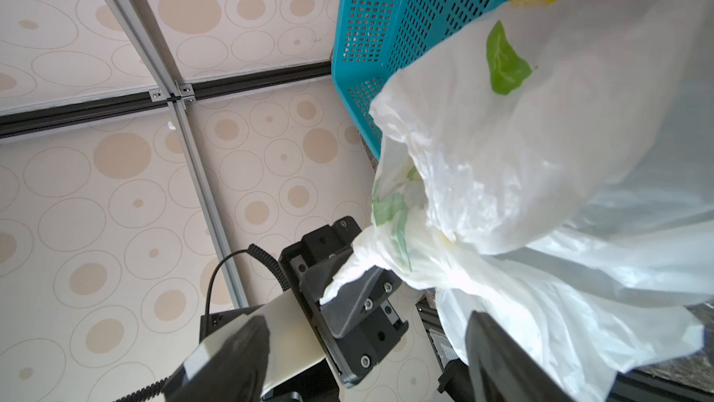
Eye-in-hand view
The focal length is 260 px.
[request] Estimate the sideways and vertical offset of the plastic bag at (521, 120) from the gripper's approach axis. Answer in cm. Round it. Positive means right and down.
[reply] 5, -6
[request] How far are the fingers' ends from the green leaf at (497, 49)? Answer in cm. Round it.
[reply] 12
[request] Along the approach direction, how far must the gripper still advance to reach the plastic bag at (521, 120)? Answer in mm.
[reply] 28
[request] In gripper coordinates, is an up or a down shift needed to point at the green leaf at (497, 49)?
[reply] up
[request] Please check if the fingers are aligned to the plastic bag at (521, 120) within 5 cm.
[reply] no
